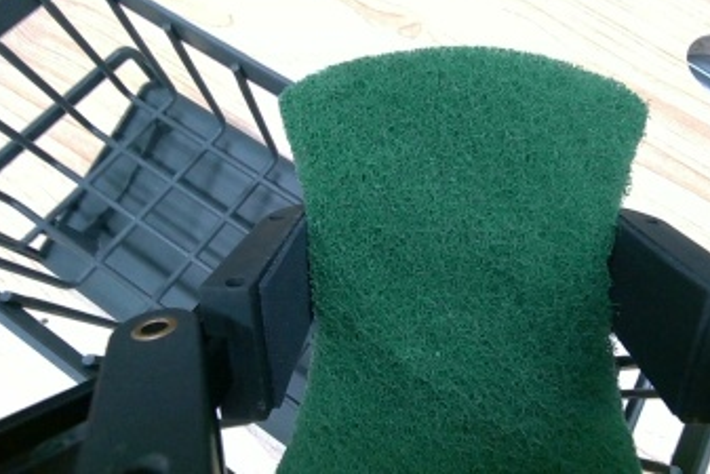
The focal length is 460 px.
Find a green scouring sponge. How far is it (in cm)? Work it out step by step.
Location: (464, 262)
Opposite edges: (309, 259), (604, 261)
Size in pixels = √((604 − 309)² + (261 − 259)²) = 295 px
Actual size ≈ 5.5 cm
Depth = focal length × actual size ÷ size in pixels = 460 × 5.5 ÷ 295 = 8.6 cm
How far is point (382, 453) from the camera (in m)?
0.083
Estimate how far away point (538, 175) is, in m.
0.078
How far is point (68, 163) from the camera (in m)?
0.230
